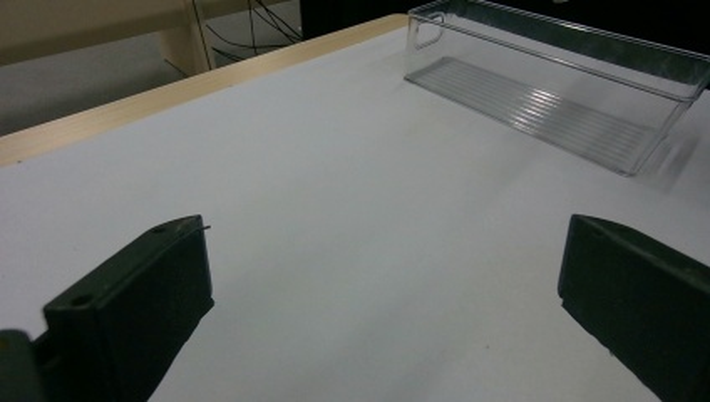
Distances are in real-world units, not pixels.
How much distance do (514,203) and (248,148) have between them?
23.0 centimetres

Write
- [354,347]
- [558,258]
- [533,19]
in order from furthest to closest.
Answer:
[533,19]
[558,258]
[354,347]

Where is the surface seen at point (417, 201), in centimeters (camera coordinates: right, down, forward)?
(4.9, 0.0, 28.3)

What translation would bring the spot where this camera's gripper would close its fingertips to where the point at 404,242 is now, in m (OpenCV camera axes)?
(0.025, 0.021, 0.140)

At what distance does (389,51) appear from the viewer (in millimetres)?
489

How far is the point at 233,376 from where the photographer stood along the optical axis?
18.5 cm

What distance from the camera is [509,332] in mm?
208

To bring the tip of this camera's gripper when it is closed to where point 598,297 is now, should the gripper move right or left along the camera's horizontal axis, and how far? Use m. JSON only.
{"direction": "right", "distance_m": 0.047}

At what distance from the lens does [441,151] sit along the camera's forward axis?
33.2 centimetres

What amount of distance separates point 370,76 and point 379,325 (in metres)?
0.32

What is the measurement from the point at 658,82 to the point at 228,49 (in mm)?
2057

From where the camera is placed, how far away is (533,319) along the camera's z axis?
0.21 metres

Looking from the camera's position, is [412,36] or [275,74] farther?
[275,74]

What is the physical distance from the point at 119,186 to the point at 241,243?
0.394ft

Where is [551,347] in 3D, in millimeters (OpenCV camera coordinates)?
(110, 82, 202)

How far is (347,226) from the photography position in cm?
26.1

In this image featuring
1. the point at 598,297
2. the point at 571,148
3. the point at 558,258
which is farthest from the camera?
the point at 571,148

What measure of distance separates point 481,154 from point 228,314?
0.25 m

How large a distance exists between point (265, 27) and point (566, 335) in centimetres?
225.3

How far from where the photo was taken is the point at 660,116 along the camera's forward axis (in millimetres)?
305

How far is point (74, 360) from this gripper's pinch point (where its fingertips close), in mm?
80

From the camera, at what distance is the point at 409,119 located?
369 mm

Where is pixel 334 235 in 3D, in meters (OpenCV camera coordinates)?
(-0.015, 0.024, 0.256)

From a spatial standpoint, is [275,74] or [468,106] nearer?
[468,106]

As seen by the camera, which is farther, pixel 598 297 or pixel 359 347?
pixel 359 347

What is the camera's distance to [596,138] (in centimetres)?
33.8

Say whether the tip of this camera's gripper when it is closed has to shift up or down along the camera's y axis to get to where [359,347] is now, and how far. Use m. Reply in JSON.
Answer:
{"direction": "down", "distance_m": 0.073}
